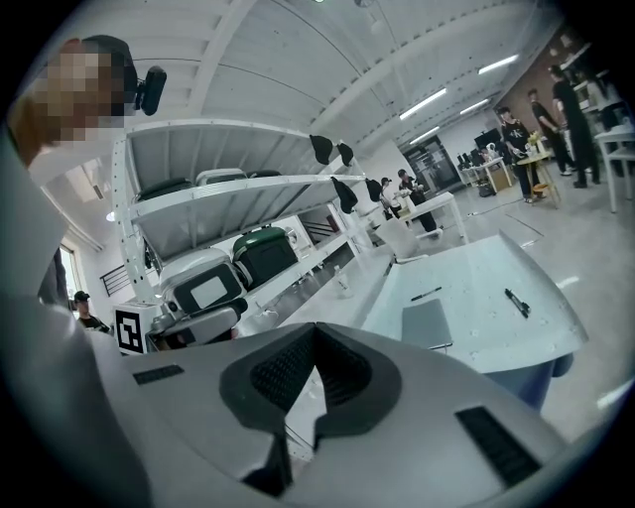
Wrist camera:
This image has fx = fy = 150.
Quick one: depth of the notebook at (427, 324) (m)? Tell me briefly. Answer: Close to 0.414 metres.
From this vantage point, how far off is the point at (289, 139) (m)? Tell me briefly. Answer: Close to 0.984 metres.
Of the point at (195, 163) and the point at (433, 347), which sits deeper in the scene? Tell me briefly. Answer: That would be the point at (195, 163).
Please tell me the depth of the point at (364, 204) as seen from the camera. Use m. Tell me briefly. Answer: It's about 5.036 metres away.
